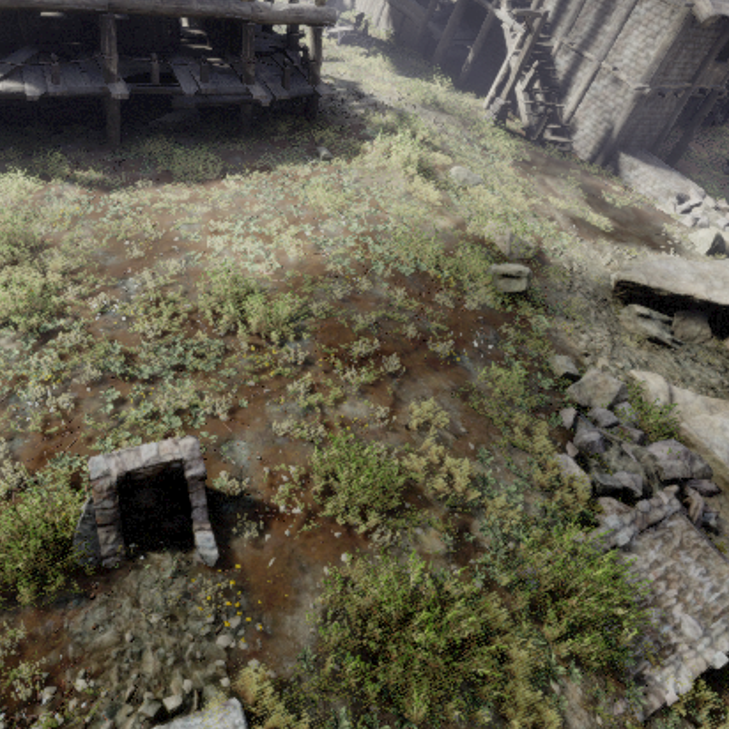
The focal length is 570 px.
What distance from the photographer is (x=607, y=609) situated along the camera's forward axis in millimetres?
7855

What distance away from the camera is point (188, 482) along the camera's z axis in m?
7.03

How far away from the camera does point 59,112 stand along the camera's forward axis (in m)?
16.5

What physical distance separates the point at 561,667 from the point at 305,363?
5745 mm

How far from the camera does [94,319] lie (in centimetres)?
1039

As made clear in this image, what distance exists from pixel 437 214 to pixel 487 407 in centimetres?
707

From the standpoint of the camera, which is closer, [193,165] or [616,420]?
[616,420]

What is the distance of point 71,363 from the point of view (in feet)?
30.7

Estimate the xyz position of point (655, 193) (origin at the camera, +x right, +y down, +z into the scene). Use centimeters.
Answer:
(1134, -681, 2271)

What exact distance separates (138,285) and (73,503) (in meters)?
5.53

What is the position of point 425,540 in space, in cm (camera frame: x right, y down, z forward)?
(79, 236, 816)

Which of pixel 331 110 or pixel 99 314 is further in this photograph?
pixel 331 110

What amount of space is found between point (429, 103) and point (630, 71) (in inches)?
312

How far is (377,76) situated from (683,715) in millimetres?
23870

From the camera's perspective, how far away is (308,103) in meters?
18.6

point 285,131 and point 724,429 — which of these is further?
point 285,131

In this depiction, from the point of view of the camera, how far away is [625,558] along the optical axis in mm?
8238

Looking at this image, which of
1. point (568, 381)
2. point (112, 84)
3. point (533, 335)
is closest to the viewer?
point (568, 381)

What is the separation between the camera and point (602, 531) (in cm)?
902

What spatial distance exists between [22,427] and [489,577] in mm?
7064

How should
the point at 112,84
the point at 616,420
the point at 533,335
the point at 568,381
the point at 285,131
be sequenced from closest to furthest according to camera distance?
1. the point at 616,420
2. the point at 568,381
3. the point at 533,335
4. the point at 112,84
5. the point at 285,131

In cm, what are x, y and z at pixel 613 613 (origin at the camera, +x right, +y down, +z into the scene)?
(307, 306, 779)

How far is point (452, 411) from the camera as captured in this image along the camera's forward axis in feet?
33.3
